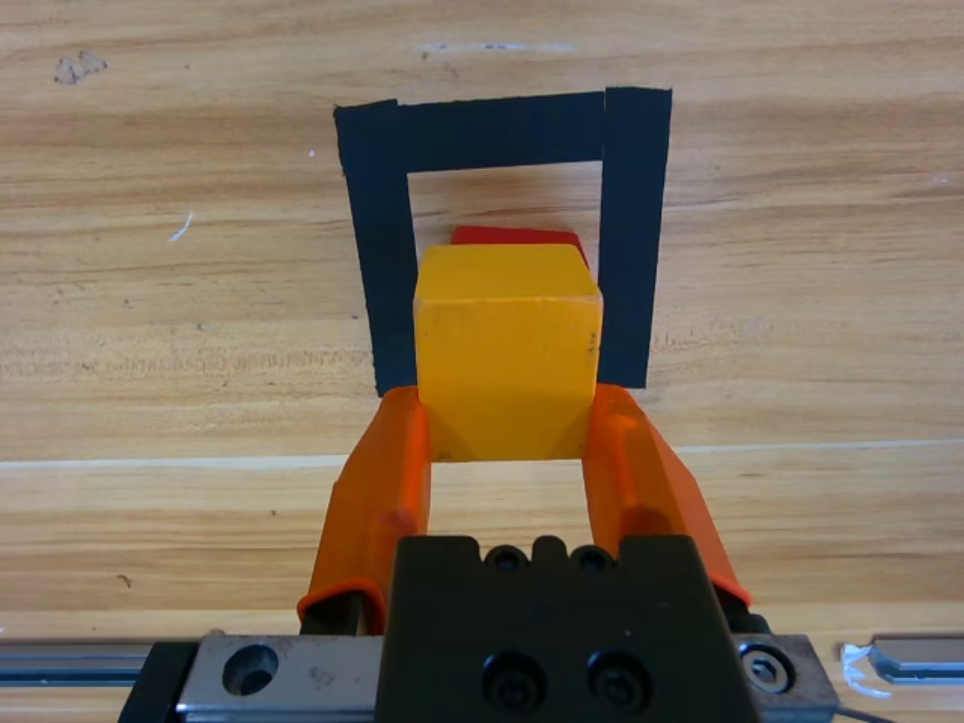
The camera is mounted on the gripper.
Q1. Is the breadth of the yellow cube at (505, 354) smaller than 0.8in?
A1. No

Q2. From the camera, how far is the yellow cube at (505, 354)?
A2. 12.8cm

